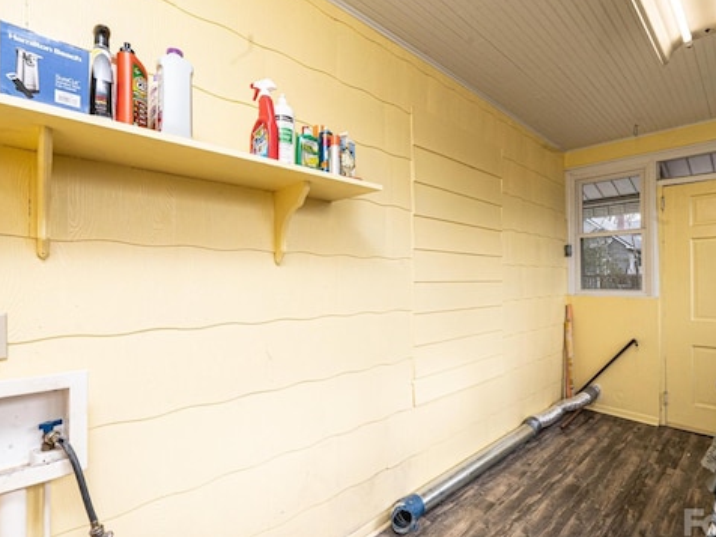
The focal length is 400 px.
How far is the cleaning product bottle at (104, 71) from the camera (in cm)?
99.2
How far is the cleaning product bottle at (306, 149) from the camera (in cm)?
142.9
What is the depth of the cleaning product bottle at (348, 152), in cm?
156.2
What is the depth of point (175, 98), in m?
1.11
